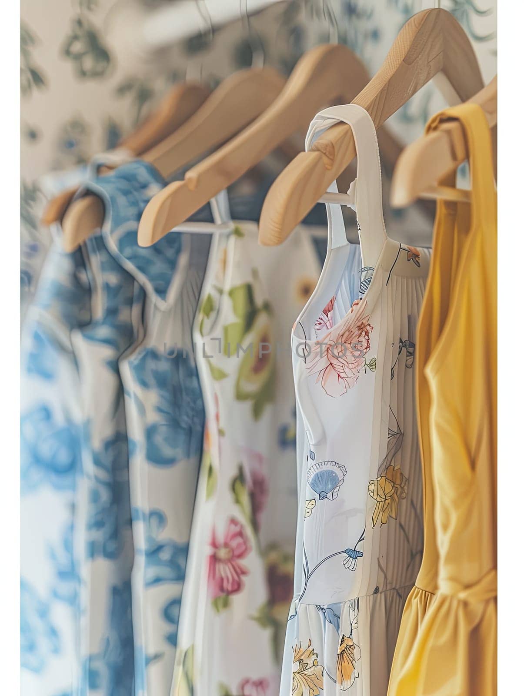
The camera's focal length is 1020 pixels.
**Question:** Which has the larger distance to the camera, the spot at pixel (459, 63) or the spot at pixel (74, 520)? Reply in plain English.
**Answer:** Farther: the spot at pixel (74, 520)

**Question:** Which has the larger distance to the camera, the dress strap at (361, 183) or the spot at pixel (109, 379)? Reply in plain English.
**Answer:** Farther: the spot at pixel (109, 379)

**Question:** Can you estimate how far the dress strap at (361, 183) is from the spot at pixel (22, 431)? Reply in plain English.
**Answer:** My estimate is 42.5 centimetres.

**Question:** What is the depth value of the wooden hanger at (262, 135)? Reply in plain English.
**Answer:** 90.0 centimetres from the camera.

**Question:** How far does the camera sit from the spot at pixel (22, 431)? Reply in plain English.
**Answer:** Maybe 100.0 centimetres.

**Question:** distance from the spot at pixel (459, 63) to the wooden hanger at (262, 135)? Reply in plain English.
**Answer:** My estimate is 18.0 centimetres.

